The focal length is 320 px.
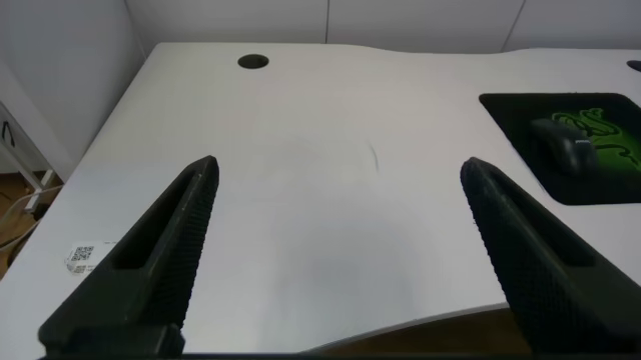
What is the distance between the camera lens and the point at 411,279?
319 mm

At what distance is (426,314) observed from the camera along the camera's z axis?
0.29 m

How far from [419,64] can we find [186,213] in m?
0.64

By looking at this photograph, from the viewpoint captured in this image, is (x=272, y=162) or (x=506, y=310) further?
(x=272, y=162)

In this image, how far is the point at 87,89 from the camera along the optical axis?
0.45 m

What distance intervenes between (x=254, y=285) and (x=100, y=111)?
37.7 cm

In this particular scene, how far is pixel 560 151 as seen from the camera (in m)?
0.44

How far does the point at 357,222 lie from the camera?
36.5 centimetres

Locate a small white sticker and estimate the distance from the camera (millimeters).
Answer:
[82, 256], 321 millimeters

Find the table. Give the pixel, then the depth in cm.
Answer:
(300, 200), 38.4 cm

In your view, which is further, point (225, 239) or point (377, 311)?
point (225, 239)

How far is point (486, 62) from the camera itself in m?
0.65

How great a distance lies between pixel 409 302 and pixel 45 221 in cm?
39.2

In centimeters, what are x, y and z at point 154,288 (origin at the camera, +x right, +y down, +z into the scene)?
(-3.5, 2.4, 7.1)

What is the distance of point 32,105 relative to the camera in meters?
0.34

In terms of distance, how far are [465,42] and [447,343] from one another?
65.9cm

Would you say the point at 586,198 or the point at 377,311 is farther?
the point at 586,198

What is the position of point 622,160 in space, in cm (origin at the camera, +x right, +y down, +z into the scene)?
(44.0, -2.6, 45.7)

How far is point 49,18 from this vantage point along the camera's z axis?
0.38m
